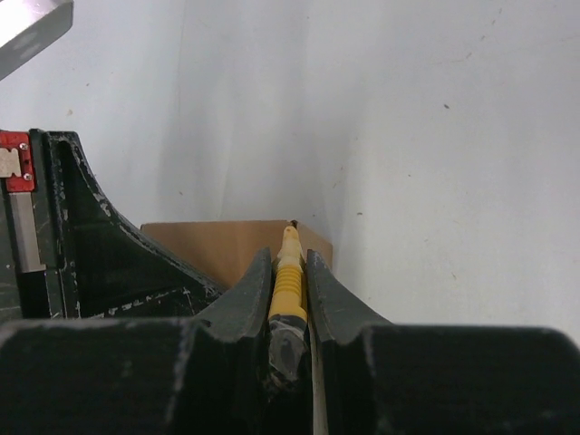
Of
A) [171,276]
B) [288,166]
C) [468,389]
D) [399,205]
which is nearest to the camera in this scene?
[468,389]

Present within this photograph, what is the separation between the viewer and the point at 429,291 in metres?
0.27

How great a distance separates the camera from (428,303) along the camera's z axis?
0.866 feet

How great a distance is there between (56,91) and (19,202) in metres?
0.45

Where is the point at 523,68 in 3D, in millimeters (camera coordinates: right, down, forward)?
(182, -121, 279)

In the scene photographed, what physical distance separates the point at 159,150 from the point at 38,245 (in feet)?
0.93

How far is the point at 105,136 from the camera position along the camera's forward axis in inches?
16.52

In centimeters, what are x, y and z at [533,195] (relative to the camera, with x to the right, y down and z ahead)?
(17.5, -1.8, 25.7)

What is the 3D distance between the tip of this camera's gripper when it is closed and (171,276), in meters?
0.06

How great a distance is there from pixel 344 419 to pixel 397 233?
0.788 feet

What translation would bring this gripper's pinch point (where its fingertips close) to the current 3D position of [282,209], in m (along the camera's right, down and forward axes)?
(-0.009, -0.026, 0.172)

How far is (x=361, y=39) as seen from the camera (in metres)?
0.33

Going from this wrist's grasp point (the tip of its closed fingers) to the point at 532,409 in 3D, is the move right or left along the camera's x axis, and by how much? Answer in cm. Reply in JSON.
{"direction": "right", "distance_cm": 2.2}

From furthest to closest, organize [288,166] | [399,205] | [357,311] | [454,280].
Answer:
[288,166] > [399,205] > [454,280] > [357,311]

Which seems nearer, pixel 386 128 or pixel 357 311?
pixel 357 311

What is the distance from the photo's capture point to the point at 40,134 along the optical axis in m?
0.12

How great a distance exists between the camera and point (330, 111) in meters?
0.33

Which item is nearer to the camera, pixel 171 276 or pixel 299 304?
pixel 299 304

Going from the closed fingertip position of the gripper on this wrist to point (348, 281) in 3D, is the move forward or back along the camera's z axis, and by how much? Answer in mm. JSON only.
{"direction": "forward", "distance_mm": 138}

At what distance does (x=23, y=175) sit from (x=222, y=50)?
32.2cm

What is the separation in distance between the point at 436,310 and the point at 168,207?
269 mm

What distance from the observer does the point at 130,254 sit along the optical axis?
15.6cm

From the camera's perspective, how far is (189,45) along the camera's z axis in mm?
407

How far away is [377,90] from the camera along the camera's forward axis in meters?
0.32

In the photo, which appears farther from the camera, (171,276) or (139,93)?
(139,93)

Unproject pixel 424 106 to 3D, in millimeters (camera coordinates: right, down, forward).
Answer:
(110, -96, 299)
